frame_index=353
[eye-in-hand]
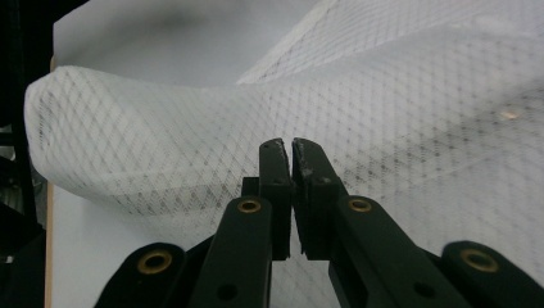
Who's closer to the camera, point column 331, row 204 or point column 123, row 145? point column 331, row 204
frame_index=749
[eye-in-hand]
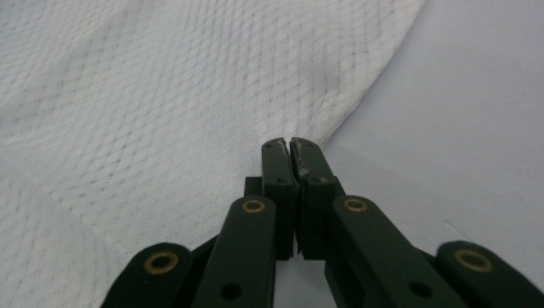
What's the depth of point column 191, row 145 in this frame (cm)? about 11.5 cm
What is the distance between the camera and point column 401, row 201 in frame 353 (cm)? about 13.1 cm
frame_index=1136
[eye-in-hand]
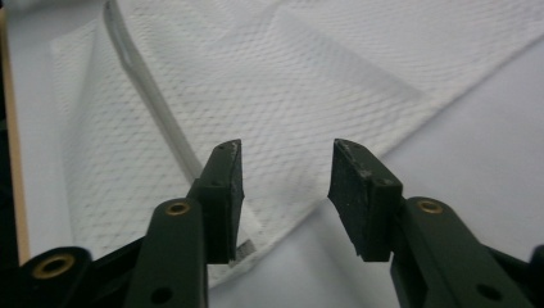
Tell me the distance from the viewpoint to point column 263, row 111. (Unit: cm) about 17.8 cm
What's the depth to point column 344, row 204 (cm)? about 9.3 cm
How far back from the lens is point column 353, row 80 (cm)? about 17.7 cm
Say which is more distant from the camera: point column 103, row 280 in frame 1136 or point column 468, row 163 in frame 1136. point column 468, row 163 in frame 1136
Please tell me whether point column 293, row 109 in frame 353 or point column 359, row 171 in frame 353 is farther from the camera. point column 293, row 109 in frame 353
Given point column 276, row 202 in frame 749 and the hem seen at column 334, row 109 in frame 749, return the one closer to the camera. point column 276, row 202 in frame 749
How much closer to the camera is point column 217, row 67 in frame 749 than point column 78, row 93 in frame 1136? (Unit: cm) 8.5 cm
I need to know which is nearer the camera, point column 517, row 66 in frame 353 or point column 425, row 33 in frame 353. point column 517, row 66 in frame 353
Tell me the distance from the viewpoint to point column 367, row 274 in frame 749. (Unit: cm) about 5.3 cm
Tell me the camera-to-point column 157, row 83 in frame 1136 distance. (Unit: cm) about 19.4 cm
